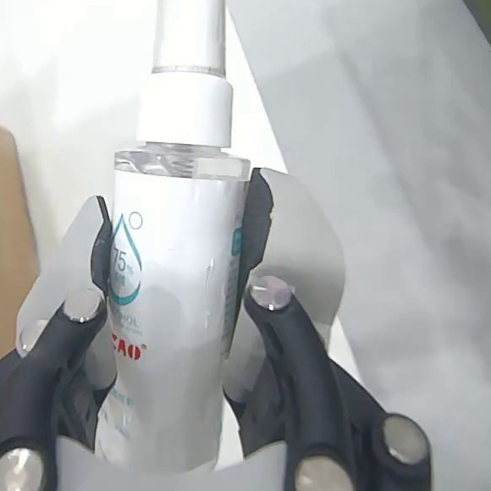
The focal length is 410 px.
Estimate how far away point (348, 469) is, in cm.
6.0
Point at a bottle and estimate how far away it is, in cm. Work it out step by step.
Pixel: (179, 198)
Edges: (112, 213), (240, 226)
Apparent size = √((240 - 112)² + (226 - 213)²) = 129 px
True size ≈ 3.5 cm
Distance = focal length · true size / apparent size = 410 · 3.5 / 129 = 11.1 cm
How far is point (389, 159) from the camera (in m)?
0.803
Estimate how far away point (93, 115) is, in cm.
32.7
